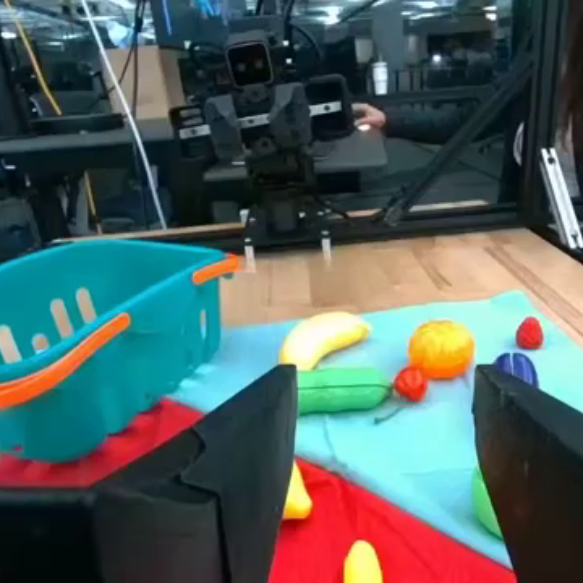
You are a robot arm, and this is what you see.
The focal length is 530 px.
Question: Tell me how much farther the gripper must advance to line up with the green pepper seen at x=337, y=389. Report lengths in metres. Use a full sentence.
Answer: The fingertips would draw even with the green pepper seen at x=337, y=389 after a forward move of 0.232 m.

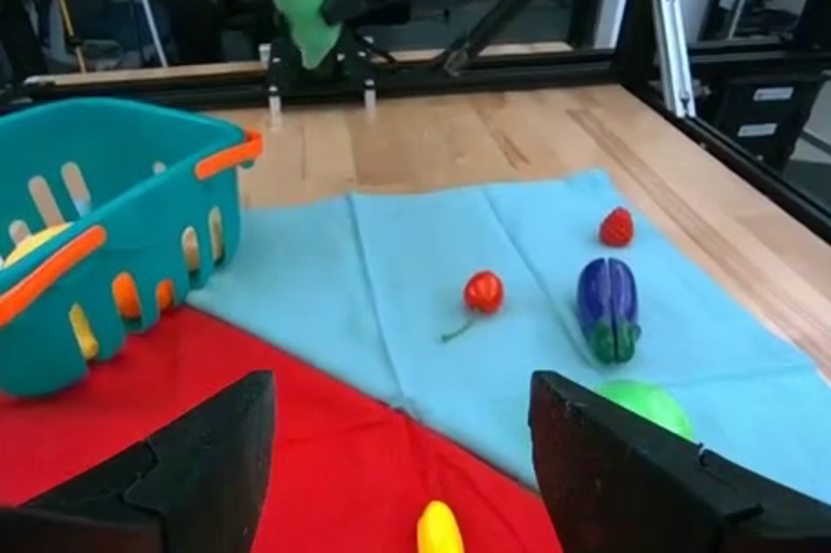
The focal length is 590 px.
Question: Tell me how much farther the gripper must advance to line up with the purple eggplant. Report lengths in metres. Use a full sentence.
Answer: The fingertips would draw even with the purple eggplant after a forward move of 0.214 m.

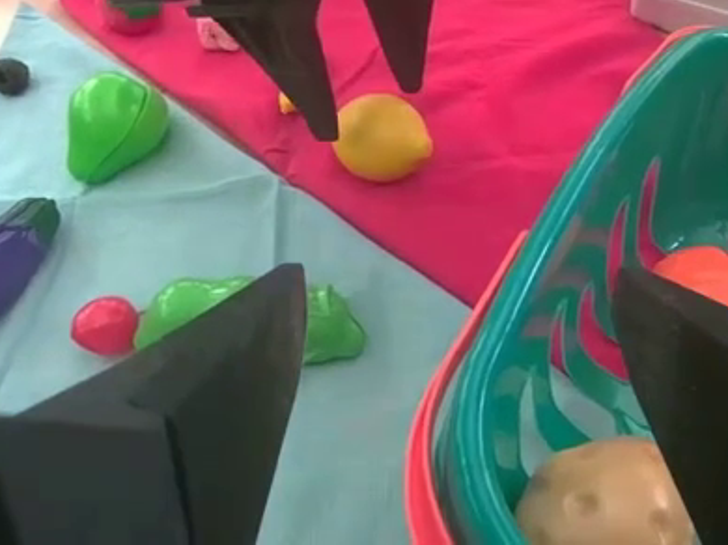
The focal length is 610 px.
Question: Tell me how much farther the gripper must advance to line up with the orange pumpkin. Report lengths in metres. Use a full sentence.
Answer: The fingertips would draw even with the orange pumpkin after a forward move of 0.105 m.

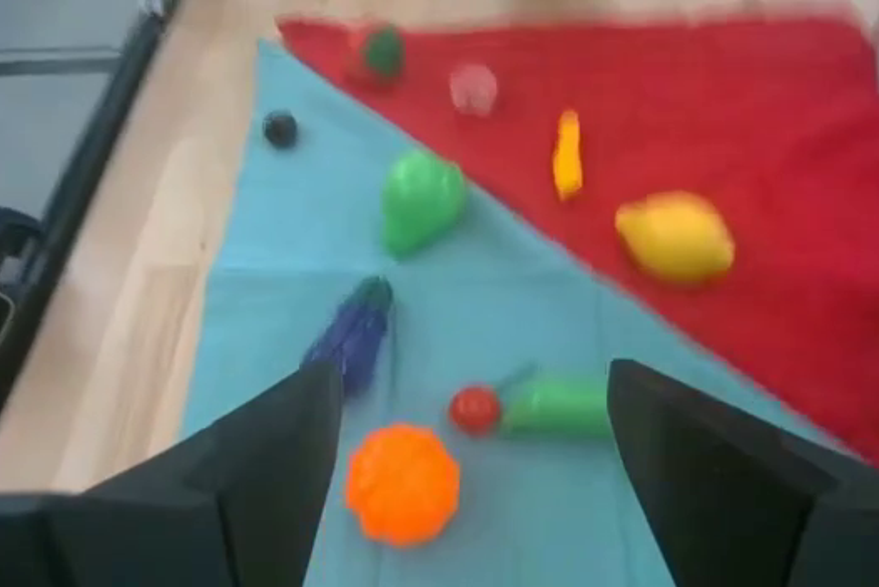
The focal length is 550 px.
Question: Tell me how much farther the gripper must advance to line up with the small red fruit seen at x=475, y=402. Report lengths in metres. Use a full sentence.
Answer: The fingertips would draw even with the small red fruit seen at x=475, y=402 after a forward move of 0.134 m.

